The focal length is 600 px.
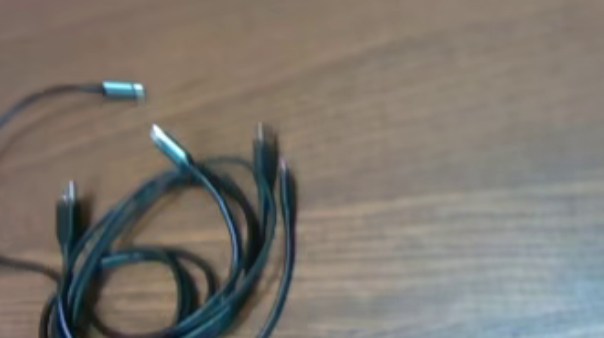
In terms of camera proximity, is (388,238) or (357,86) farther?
(357,86)

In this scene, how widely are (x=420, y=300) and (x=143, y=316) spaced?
0.168 meters

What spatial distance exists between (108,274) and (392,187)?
18.9 centimetres

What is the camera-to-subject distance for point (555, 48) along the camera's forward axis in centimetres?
34.0

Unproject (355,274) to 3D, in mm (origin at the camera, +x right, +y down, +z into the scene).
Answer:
(30, 58, 323)

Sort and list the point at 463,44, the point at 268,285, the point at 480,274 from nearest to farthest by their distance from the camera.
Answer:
the point at 480,274
the point at 268,285
the point at 463,44

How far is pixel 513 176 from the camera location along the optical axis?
0.312 meters

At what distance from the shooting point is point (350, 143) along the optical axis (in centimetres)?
36.7

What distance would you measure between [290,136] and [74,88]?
0.676 feet

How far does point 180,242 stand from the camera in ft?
1.257

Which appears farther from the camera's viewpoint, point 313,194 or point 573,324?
point 313,194

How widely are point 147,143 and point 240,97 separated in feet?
0.242

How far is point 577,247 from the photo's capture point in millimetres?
280

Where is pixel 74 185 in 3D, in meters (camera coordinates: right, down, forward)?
(-0.157, 0.012, 0.444)

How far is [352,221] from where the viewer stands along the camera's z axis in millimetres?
340

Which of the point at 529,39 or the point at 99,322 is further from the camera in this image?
the point at 99,322

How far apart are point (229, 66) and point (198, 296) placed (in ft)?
0.562

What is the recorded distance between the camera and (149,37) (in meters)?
0.495

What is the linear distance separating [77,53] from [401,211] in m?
0.325

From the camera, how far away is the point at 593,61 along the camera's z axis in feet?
1.067

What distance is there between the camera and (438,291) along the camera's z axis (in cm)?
30.0

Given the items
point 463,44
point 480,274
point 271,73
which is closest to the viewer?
point 480,274

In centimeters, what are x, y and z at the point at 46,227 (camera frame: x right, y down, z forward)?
(-17.3, 4.1, 43.6)
